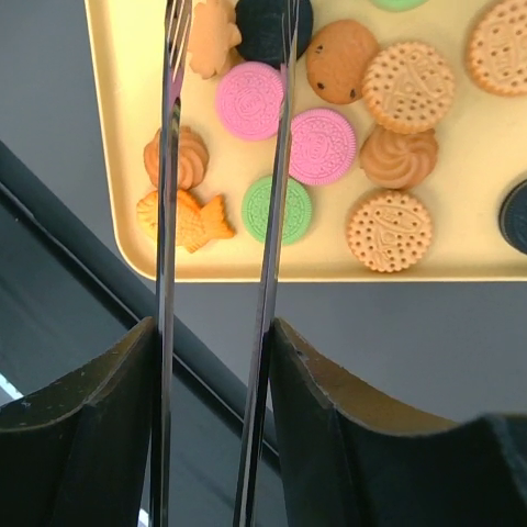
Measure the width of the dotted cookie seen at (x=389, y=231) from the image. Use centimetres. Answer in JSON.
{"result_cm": 4.7}

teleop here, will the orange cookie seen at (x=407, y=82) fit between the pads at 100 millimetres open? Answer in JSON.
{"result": true}

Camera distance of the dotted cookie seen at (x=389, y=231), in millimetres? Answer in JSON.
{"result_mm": 252}

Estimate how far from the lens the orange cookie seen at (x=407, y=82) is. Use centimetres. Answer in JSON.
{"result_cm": 22.6}

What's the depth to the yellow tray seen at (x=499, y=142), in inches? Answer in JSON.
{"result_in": 9.4}

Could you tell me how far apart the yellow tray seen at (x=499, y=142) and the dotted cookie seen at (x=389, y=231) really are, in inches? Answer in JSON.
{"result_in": 3.0}

